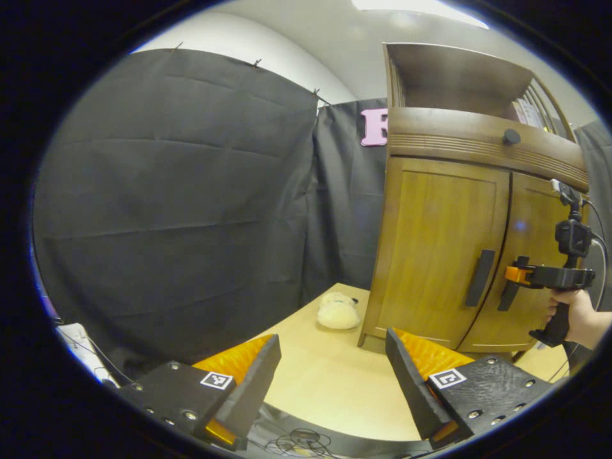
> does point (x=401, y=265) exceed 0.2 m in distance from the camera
yes
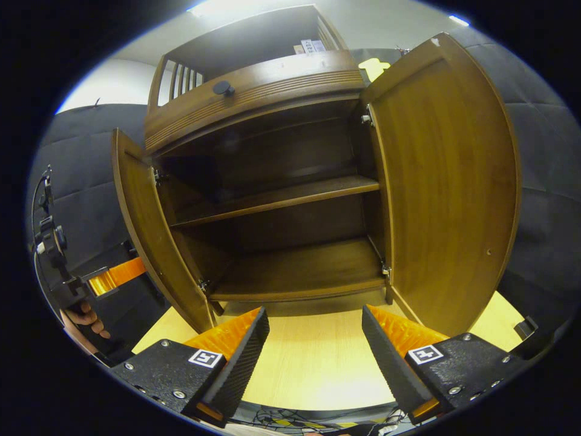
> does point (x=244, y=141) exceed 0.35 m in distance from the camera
yes
